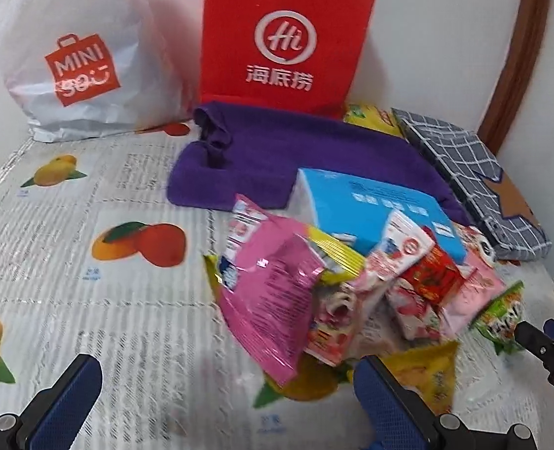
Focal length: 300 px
Depth of the point at <130, 85> from the viewer, in centimetres? Reply in plain English.
Its depth is about 33.4cm.

What's the depth to the point at <148, 136>, in centimetres? Reply in plain English.
That's 38.2cm.

How far from the camera would you say the pink packet at <274, 293> is, in centimetres? Reply in plain English. Answer 'missing' if you can't see it.
Approximately 17.4cm.

Find out if the white plastic bag at <71, 56> is farther than 60cm from the camera
(yes/no)
Answer 'missing' if you can't see it.
No.

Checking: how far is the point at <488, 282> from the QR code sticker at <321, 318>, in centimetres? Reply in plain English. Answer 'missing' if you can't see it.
missing

